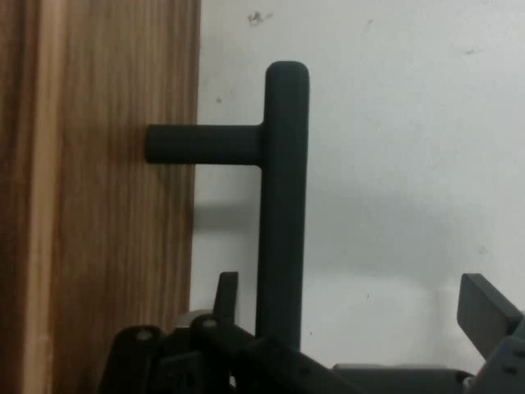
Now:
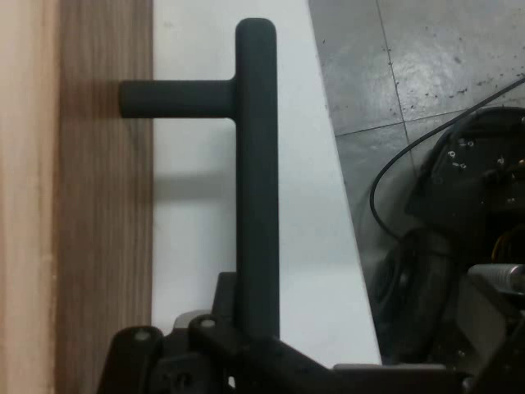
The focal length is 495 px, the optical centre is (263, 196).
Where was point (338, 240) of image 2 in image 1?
out of view
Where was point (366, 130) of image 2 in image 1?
out of view
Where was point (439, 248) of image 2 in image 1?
out of view
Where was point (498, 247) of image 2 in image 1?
out of view
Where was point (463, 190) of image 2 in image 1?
out of view
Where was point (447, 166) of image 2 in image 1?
out of view
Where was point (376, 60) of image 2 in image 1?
out of view
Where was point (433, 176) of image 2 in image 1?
out of view
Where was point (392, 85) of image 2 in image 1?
out of view
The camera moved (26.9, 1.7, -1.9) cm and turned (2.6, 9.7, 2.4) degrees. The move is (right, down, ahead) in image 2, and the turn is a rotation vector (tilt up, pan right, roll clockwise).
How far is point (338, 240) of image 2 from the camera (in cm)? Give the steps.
Same point in image 1: out of view, so can't triangulate
Depth ≈ 24.3 cm
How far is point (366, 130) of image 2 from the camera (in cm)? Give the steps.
Same point in image 1: out of view, so can't triangulate
Depth ≈ 84.3 cm
